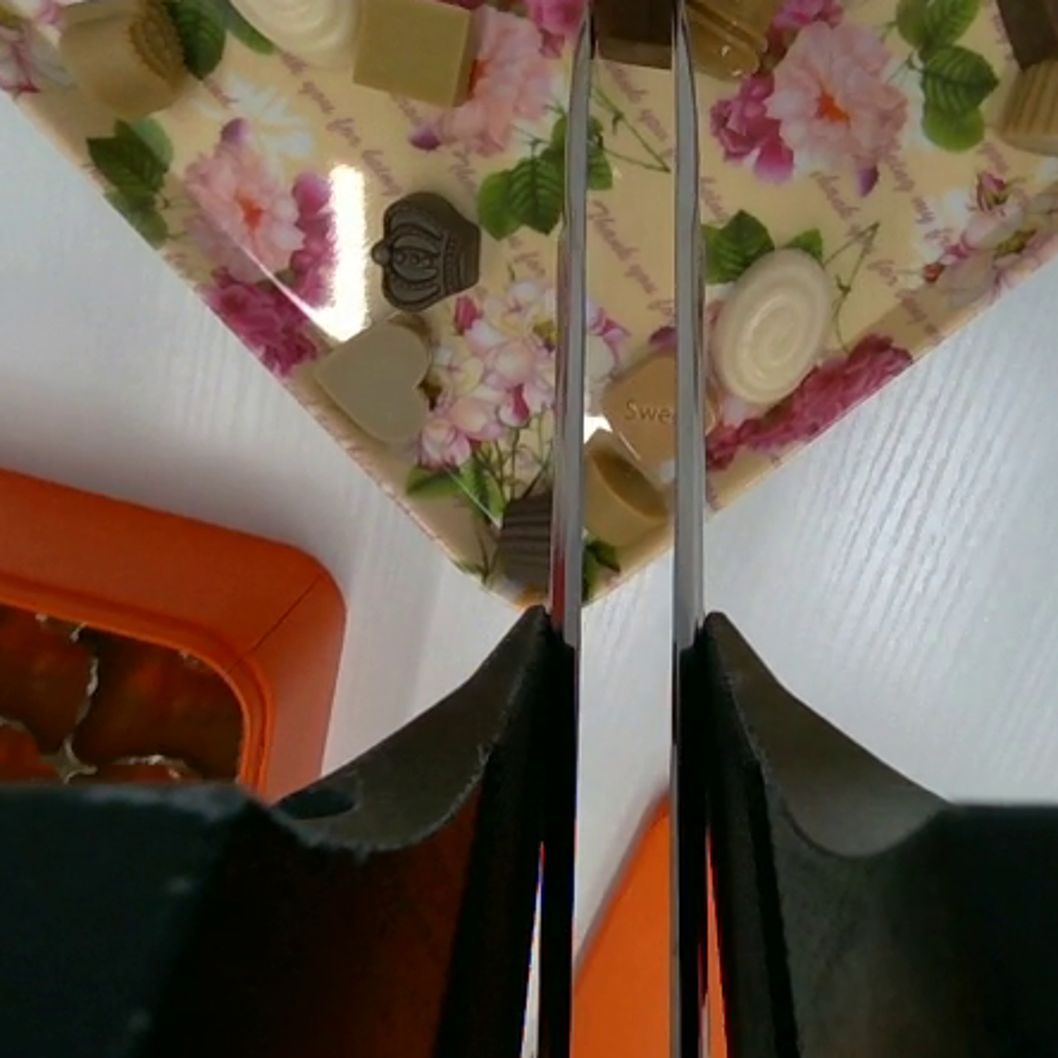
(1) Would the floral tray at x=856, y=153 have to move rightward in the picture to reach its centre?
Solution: no
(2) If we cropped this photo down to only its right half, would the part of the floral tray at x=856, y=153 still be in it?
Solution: yes
